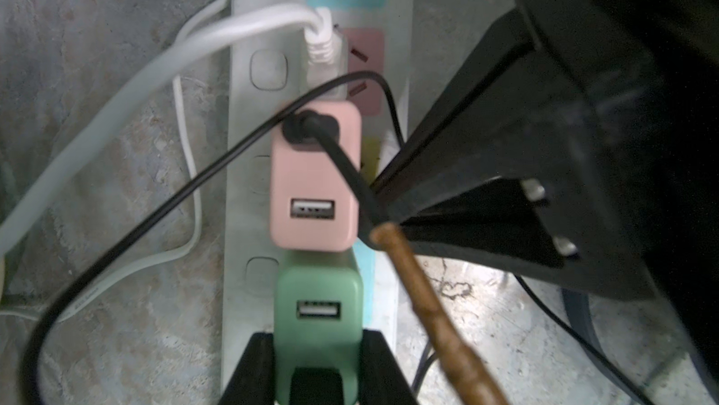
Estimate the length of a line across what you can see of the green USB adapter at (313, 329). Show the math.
Real size ≈ 2.2 cm
Endpoints: (274, 329), (362, 329)
Apparent size = 362 - 274 = 88 px
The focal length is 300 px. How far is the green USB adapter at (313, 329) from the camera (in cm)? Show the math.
Distance = focal length × real size / apparent size = 300 × 2.2 / 88 = 7.5 cm
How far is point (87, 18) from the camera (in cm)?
16.3
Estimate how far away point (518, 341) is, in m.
0.155
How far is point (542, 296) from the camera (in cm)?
15.4
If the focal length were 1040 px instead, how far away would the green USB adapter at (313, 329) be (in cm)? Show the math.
Distance = focal length × real size / apparent size = 1040 × 2.2 / 88 = 26.0 cm
